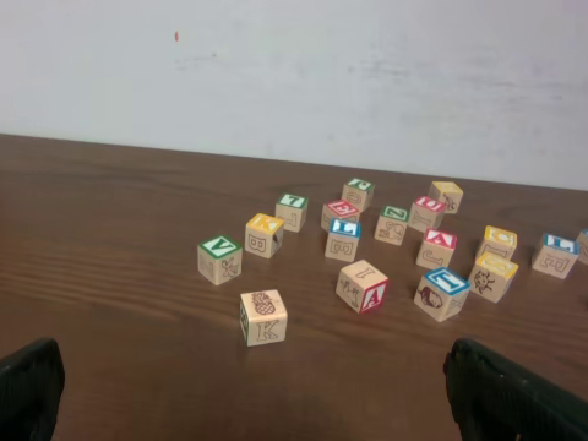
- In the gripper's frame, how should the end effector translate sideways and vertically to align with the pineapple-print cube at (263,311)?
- right by 0.010 meters and down by 0.119 meters
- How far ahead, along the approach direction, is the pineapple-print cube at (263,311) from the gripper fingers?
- 0.166 meters
